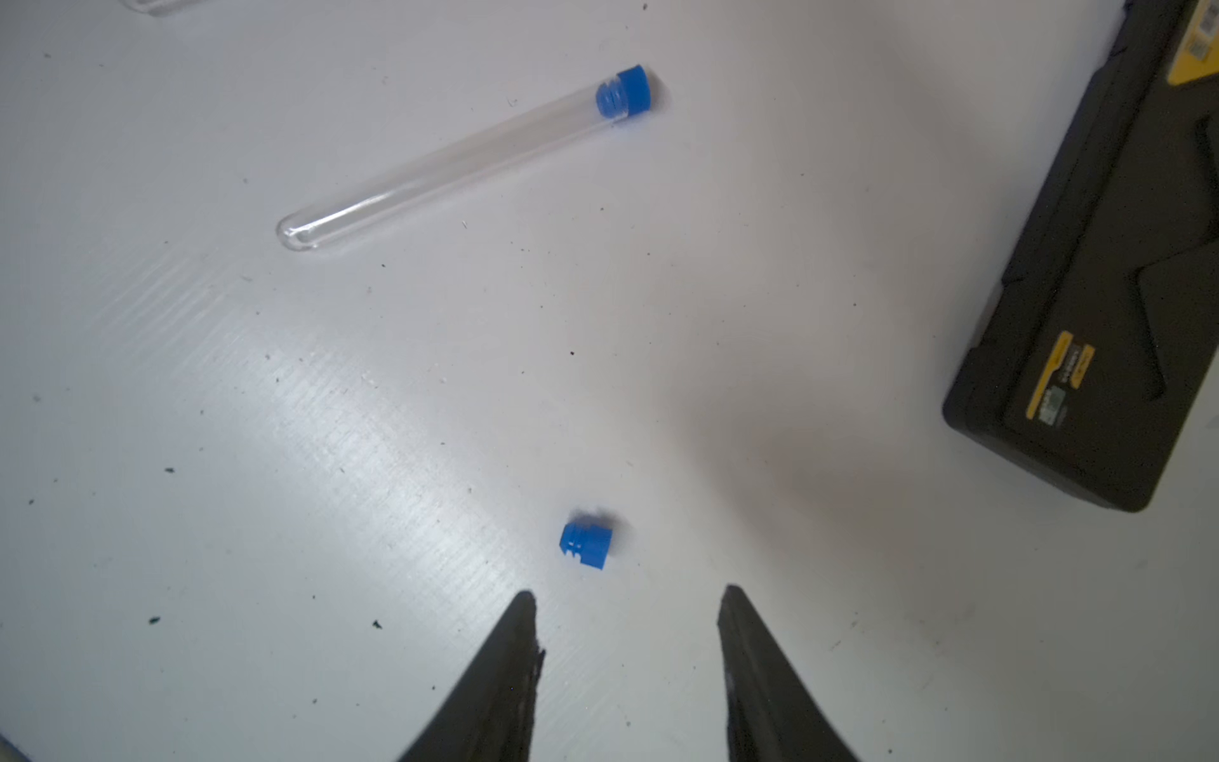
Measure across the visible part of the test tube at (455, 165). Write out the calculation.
Physical size ≈ 16.8 cm
Edges: (279, 239), (648, 85)
Apparent size = √((648 - 279)² + (239 - 85)²) = 400 px
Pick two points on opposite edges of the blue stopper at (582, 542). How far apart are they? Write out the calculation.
Physical size ≈ 2.1 cm
Edges: (561, 536), (608, 550)
Apparent size = √((608 - 561)² + (550 - 536)²) = 49 px
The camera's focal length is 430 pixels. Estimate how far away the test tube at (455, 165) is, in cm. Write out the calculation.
Distance from the camera = focal length × physical size / apparent size = 430 × 16.8 / 400 = 18.1 cm
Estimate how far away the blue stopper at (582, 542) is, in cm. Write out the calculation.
Distance from the camera = focal length × physical size / apparent size = 430 × 2.1 / 49 = 18.4 cm
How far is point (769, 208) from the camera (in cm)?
20.4
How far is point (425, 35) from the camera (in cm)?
18.4
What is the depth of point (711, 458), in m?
0.20
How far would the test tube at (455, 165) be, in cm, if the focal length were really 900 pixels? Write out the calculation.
Distance from the camera = focal length × physical size / apparent size = 900 × 16.8 / 400 = 37.8 cm
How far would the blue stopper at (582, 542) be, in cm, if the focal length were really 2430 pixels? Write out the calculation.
Distance from the camera = focal length × physical size / apparent size = 2430 × 2.1 / 49 = 104.1 cm
